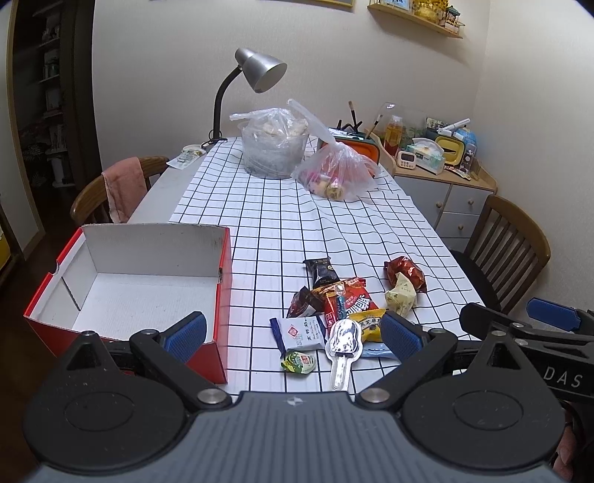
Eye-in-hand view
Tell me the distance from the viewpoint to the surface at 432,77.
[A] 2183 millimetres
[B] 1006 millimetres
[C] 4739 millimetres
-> B
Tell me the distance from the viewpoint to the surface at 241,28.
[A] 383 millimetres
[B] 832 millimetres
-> B
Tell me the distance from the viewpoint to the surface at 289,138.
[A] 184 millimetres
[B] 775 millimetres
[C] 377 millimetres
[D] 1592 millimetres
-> B
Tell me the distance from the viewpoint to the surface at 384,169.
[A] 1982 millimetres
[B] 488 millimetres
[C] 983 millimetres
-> C
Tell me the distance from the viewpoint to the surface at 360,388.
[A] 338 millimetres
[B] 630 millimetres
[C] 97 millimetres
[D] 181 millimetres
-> A
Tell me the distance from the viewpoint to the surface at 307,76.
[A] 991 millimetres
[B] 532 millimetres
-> A
